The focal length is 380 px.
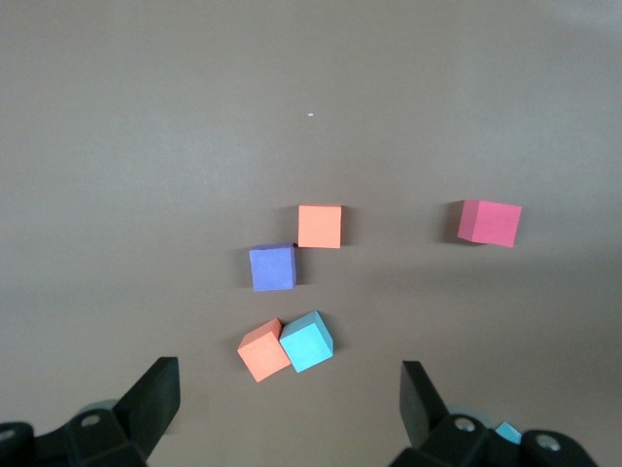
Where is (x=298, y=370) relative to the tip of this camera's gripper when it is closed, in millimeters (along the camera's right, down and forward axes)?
(-13, 139, 407)

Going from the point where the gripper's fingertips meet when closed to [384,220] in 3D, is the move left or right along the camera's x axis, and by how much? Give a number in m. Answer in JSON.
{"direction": "right", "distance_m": 0.121}

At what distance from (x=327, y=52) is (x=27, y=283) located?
0.614 meters

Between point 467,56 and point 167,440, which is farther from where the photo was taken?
point 167,440

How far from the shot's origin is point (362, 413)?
25.19 inches

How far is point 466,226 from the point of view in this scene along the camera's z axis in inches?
22.31

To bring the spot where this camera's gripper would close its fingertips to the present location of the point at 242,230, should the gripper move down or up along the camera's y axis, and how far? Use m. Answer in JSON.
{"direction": "up", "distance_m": 0.074}

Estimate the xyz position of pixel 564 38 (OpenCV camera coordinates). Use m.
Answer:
(0.370, -0.295, 0.553)

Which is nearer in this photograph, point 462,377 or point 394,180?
point 394,180

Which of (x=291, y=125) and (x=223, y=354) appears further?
(x=223, y=354)

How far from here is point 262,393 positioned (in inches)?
25.21

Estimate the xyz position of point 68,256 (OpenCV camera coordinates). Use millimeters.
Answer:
(-404, 31, 615)

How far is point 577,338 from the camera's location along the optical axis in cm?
61.2

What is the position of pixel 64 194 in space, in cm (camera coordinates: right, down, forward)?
(-40.2, -7.0, 60.2)

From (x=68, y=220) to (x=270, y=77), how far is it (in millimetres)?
398

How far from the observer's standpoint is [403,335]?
0.620 metres

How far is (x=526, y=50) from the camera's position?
0.557 m

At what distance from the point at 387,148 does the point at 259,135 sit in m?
0.199

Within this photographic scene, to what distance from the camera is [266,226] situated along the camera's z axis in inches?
23.71

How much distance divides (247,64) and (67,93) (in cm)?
28.5

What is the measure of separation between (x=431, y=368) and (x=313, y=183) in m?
0.362

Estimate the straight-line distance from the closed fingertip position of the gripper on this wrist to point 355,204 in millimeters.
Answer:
451

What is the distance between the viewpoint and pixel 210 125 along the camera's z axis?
1.909ft

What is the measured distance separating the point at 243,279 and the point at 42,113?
409mm

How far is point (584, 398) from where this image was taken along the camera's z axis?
624 millimetres
